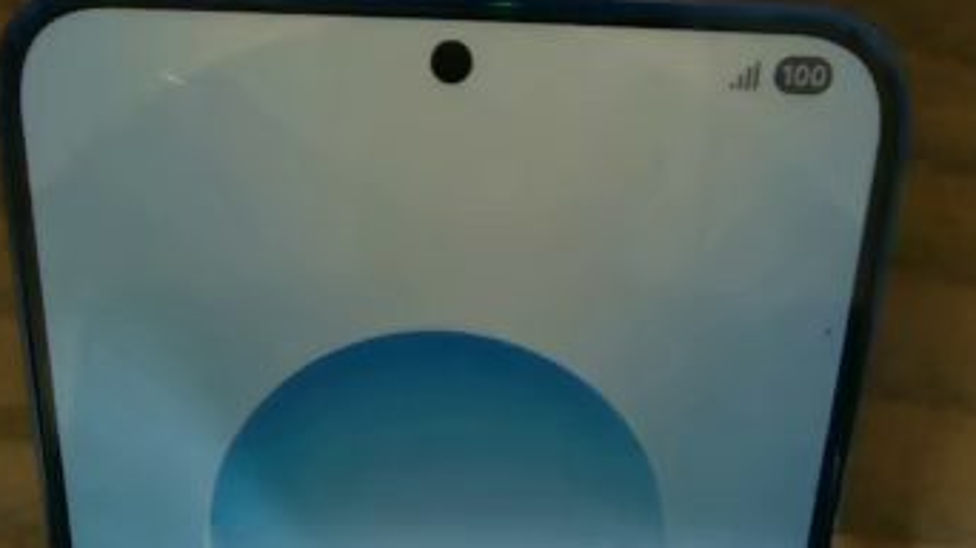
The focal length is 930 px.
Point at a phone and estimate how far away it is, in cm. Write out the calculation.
Location: (455, 238)
Edge pixels: (38, 448), (846, 448)
Apparent size = 846 - 38 = 808 px
Real size ≈ 7.5 cm
Distance from the camera = focal length * real size / apparent size = 930 * 7.5 / 808 = 8.6 cm
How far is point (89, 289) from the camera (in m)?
0.08
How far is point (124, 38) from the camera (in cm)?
7.4
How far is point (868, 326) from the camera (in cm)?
8.3
